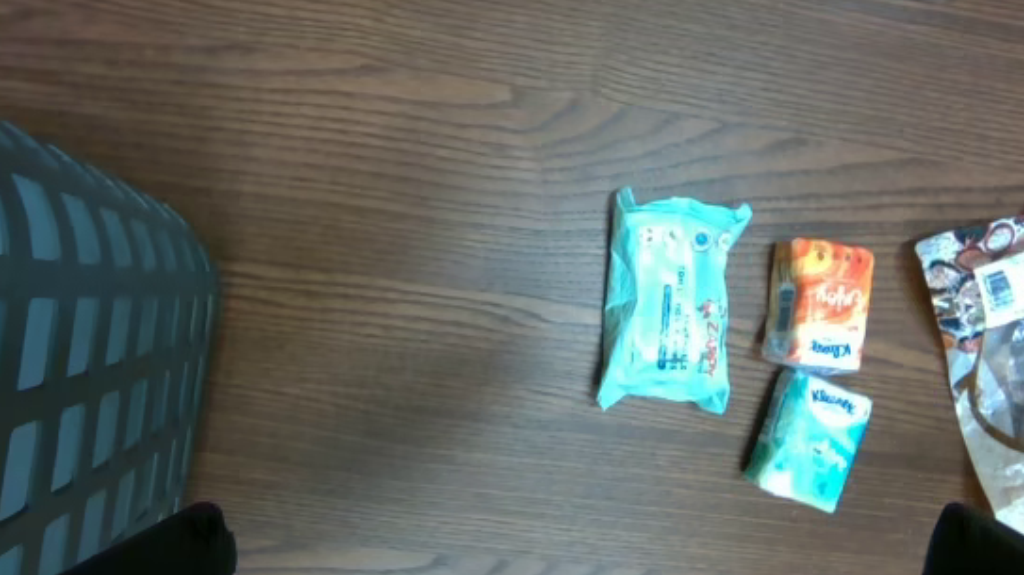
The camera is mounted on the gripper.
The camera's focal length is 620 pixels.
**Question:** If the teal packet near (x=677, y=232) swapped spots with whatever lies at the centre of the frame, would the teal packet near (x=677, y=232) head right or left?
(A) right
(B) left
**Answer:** (B) left

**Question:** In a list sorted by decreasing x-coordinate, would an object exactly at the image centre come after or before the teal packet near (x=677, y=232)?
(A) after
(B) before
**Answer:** (A) after

